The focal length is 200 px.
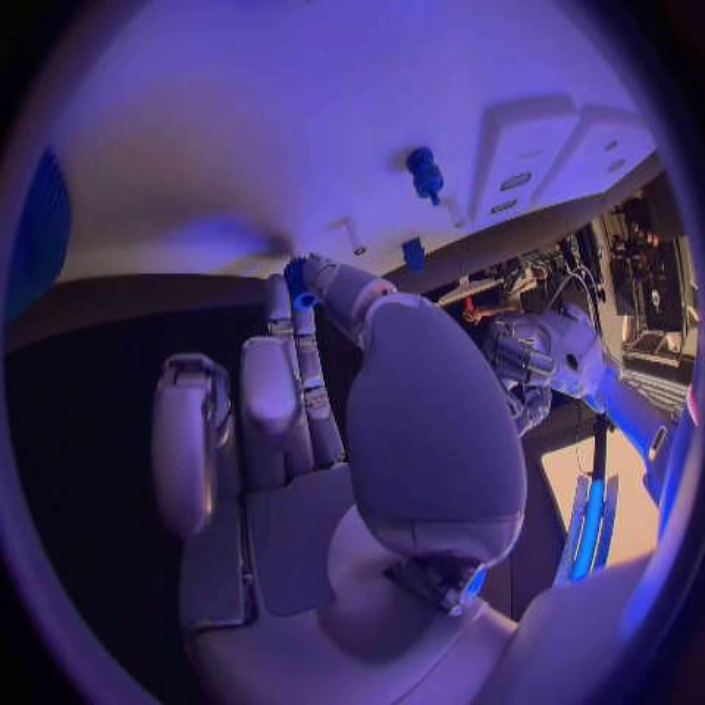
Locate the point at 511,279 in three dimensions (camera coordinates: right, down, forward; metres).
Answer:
(1.090, -0.384, 1.001)

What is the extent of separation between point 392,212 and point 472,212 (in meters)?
0.079

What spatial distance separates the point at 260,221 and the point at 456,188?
0.121m

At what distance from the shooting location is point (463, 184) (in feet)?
0.319

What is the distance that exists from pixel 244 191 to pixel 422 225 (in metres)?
0.137

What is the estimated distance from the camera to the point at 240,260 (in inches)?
4.24

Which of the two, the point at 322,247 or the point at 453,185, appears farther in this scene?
the point at 322,247

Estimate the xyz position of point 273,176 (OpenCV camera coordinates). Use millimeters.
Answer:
(-28, -55, 62)

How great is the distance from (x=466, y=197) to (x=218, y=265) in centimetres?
17.3

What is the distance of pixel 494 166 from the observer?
0.233ft

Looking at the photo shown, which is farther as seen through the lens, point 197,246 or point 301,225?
point 301,225

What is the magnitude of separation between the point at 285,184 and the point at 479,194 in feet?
0.411

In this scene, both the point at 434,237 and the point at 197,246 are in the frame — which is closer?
the point at 197,246

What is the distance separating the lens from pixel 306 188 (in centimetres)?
7.6

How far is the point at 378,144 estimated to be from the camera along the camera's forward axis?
0.205 feet

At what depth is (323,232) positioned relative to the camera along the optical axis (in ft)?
0.382

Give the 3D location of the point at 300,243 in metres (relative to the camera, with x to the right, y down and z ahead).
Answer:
(-0.030, -0.056, 0.118)

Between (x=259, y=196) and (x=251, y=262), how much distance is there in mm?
53

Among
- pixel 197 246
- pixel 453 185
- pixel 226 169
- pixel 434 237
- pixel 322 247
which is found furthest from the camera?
pixel 434 237

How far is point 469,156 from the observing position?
2.89 inches

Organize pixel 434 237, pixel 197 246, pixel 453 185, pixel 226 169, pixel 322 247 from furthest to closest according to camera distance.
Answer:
1. pixel 434 237
2. pixel 322 247
3. pixel 453 185
4. pixel 197 246
5. pixel 226 169

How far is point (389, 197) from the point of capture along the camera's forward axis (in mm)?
100

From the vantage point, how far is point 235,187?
58mm
